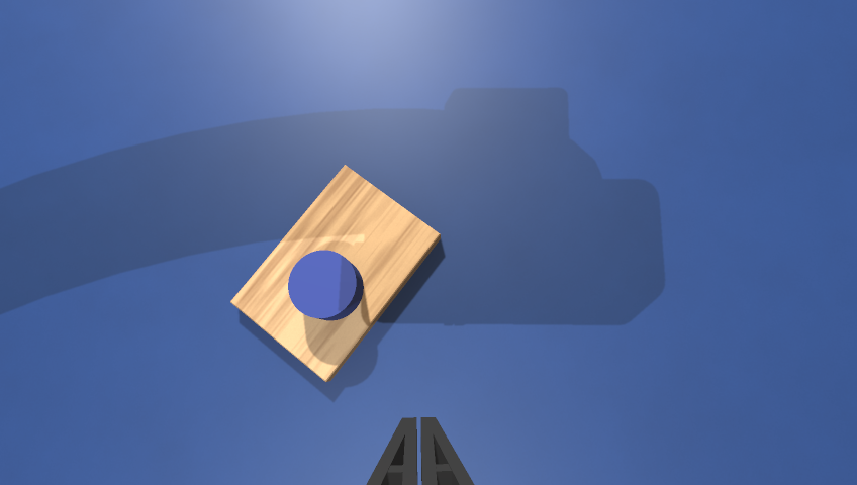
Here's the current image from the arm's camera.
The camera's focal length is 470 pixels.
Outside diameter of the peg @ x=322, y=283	1.1 inches
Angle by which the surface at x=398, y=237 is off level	0°
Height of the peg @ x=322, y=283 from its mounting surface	0.7 inches
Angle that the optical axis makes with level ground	77°
